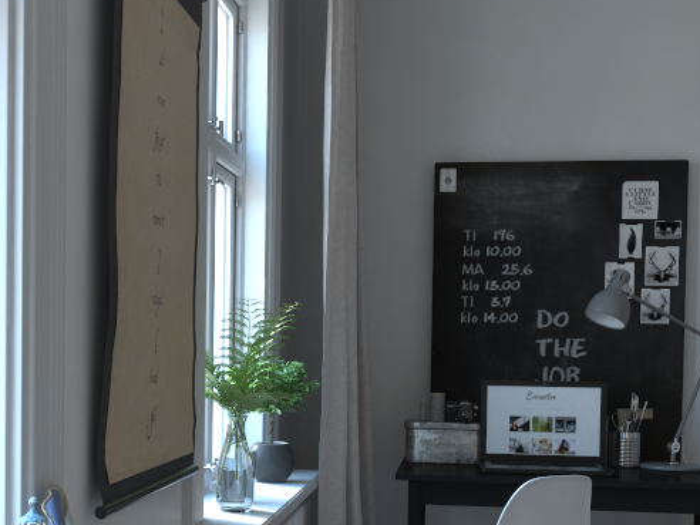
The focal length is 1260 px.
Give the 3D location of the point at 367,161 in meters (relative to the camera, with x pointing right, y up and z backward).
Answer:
(0.07, 0.40, -5.13)

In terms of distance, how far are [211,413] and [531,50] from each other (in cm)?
219

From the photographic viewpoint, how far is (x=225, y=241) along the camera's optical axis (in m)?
4.19

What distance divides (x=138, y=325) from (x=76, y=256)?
30 cm

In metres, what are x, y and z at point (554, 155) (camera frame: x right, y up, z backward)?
(0.79, 0.41, -5.07)

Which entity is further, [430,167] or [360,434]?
[430,167]

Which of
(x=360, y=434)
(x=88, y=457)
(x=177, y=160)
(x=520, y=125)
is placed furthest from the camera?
(x=520, y=125)

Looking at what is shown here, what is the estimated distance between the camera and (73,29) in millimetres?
2154

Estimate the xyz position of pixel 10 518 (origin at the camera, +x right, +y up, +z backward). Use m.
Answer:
(-0.50, -0.38, -1.82)

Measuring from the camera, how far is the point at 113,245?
2.24 metres

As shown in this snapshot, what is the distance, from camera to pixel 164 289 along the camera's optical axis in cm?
263

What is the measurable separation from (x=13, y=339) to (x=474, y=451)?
9.94ft

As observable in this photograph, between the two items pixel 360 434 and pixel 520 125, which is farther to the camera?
pixel 520 125

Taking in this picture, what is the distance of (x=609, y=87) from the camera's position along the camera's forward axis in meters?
5.06

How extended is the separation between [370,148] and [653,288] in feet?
4.01

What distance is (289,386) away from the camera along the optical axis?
396cm

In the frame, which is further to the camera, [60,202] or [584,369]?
[584,369]

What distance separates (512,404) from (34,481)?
298cm

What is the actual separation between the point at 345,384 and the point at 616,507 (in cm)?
99

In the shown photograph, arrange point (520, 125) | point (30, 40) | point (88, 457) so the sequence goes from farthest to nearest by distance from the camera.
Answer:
point (520, 125) → point (88, 457) → point (30, 40)

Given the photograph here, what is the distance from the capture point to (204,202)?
3144 mm

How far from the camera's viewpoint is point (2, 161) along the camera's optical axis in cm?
184

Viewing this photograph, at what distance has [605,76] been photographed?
5069 mm
